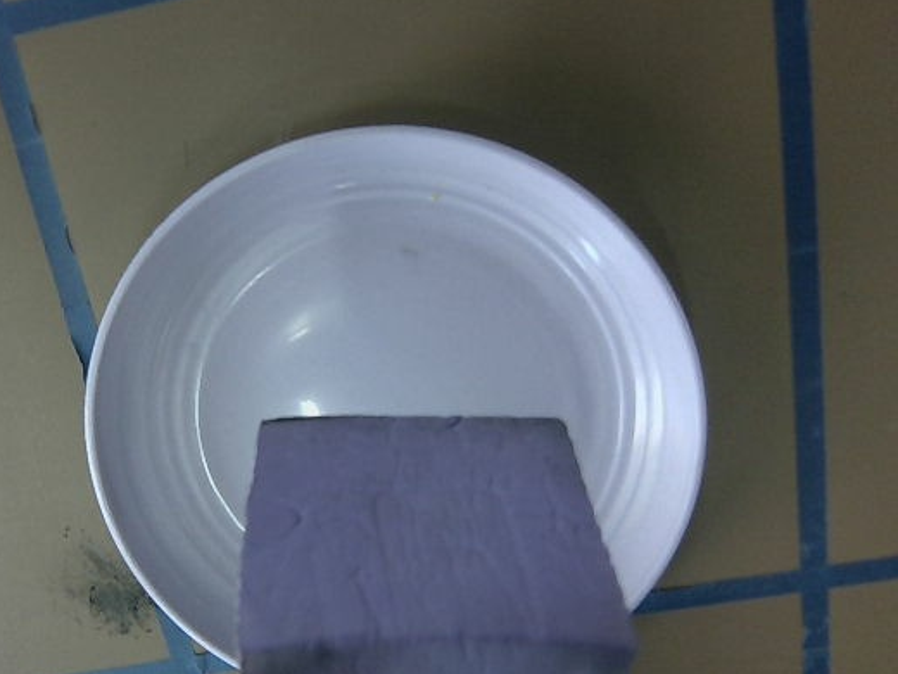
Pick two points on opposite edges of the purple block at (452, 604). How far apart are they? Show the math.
Physical size ≈ 5.9 cm
Edges: (240, 604), (624, 604)
Size in pixels = 624 - 240 = 384 px
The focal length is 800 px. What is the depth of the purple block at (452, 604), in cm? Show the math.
Distance from the camera = focal length · physical size / size in pixels = 800 · 5.9 / 384 = 12.3 cm
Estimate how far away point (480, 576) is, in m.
0.124
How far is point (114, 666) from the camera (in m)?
0.315
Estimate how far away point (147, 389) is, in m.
0.262
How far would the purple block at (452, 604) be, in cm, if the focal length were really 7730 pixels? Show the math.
Distance from the camera = focal length · physical size / size in pixels = 7730 · 5.9 / 384 = 118.8 cm
